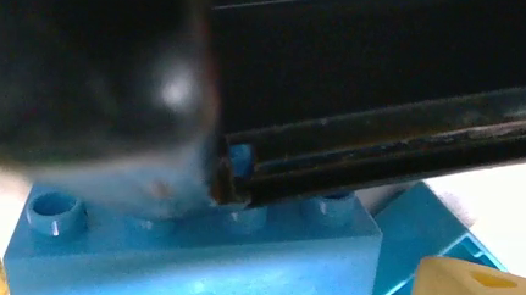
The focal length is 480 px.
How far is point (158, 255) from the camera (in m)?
0.078
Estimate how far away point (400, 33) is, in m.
0.082
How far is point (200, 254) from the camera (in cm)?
7.9
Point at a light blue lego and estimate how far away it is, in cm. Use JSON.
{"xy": [94, 272], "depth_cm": 7.8}
